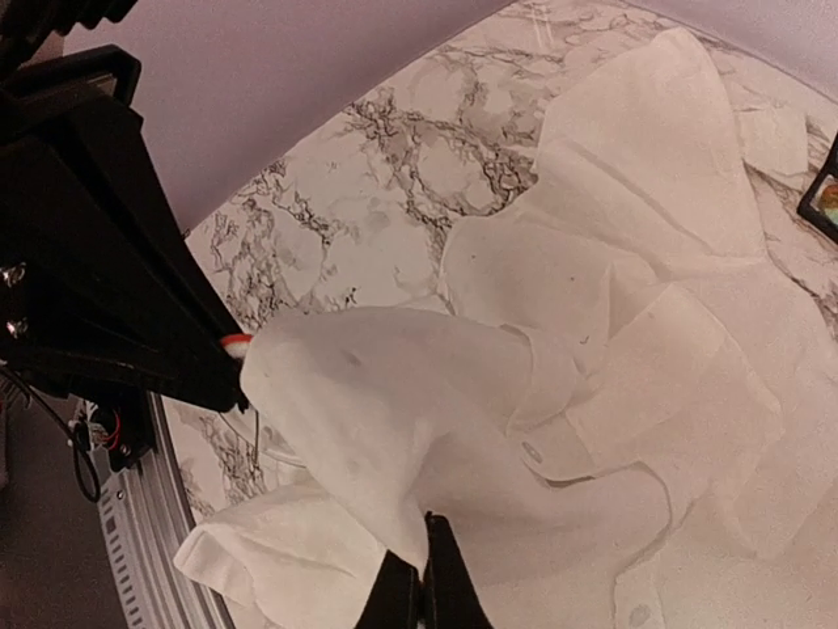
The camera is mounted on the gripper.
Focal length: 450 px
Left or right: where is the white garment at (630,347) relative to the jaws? right
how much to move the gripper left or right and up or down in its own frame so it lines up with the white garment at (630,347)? right: 0.122 m; down: 0.031 m
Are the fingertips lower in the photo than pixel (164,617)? no
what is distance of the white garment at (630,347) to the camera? around 0.228 m
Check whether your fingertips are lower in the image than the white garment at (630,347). yes
